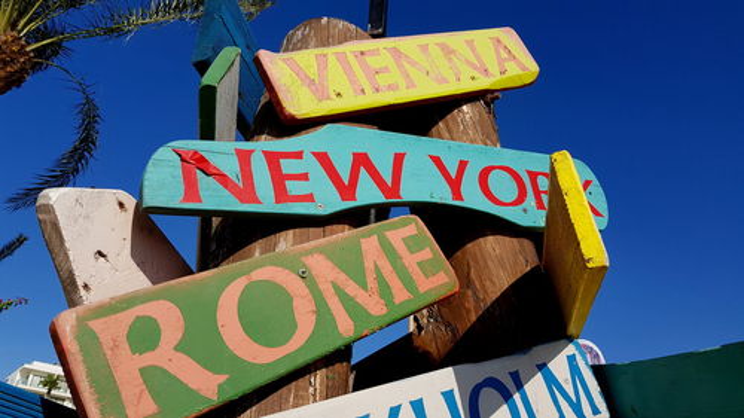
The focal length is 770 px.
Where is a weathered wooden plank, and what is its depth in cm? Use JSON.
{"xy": [351, 174], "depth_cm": 124.6}
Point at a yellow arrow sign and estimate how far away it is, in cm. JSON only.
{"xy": [393, 73], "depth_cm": 141.1}
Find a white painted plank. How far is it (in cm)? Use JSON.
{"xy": [104, 244], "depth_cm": 110.7}
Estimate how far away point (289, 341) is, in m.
1.063
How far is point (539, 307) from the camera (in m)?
1.286
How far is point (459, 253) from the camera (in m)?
1.342
